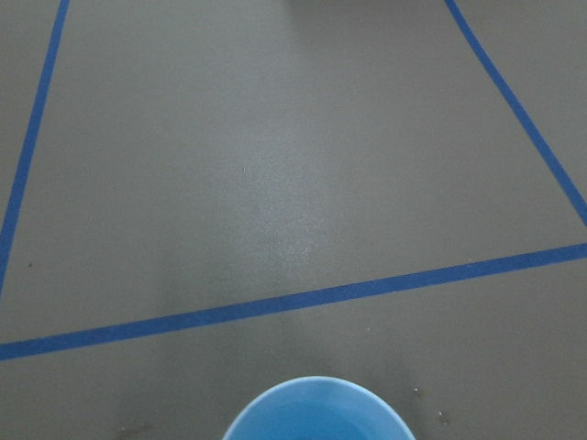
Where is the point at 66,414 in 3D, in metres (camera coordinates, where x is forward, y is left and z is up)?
(0.227, 0.123, -0.106)

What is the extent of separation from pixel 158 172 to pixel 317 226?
0.13 metres

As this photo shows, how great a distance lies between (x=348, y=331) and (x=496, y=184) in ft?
0.52

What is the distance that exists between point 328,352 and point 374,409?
65mm

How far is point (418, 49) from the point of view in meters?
0.39

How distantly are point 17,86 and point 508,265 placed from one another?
0.42 meters

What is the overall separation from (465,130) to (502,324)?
0.518 ft

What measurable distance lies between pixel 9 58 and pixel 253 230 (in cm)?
30.1

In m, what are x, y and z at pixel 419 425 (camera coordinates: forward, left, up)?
(0.223, -0.067, -0.110)

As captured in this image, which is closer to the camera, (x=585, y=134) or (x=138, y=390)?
(x=138, y=390)

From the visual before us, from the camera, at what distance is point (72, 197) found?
0.30 metres

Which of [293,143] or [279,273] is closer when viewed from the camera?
[279,273]

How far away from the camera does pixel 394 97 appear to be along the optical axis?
356 mm

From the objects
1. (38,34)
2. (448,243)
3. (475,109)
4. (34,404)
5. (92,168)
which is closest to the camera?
(34,404)

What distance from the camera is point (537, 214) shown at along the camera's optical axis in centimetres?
29.3

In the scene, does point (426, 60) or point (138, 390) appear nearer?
point (138, 390)

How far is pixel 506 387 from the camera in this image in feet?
0.76

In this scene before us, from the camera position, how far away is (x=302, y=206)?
11.74 inches

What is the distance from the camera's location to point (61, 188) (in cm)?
30.9

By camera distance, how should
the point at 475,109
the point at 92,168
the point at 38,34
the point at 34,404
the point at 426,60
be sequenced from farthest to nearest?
the point at 38,34
the point at 426,60
the point at 475,109
the point at 92,168
the point at 34,404

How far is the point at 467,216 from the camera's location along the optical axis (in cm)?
29.2

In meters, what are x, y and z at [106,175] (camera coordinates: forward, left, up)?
(0.315, 0.139, 0.032)

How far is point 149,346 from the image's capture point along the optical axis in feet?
0.81
